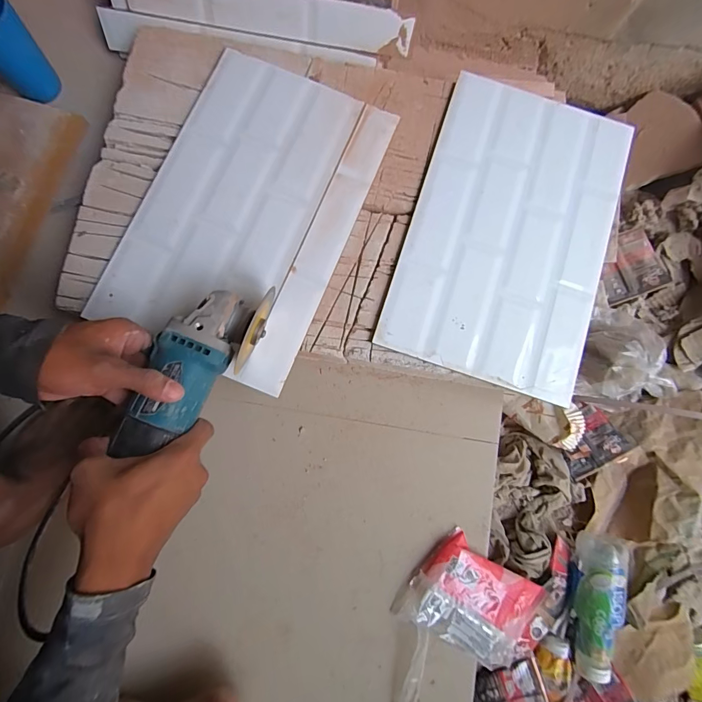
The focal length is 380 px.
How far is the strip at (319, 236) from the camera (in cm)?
46.6
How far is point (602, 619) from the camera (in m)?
0.491
